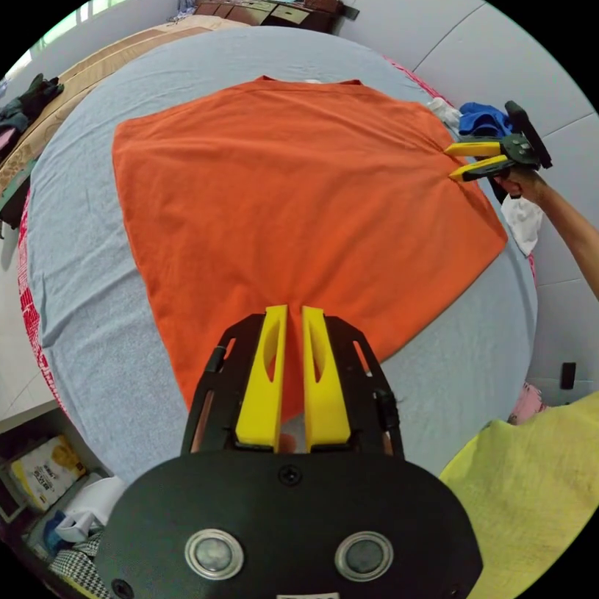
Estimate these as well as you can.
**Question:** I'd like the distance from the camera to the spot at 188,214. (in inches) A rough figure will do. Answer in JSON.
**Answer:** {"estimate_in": 8}

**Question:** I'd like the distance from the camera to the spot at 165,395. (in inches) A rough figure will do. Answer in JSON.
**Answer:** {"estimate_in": 7}

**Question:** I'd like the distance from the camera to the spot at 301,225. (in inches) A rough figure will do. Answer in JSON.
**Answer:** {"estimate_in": 10}

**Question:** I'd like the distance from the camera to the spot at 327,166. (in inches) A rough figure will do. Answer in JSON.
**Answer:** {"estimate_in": 10}

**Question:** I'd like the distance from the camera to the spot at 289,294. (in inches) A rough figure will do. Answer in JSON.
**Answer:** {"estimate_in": 9}

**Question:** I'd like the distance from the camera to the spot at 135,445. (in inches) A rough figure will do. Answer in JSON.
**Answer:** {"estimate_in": 6}

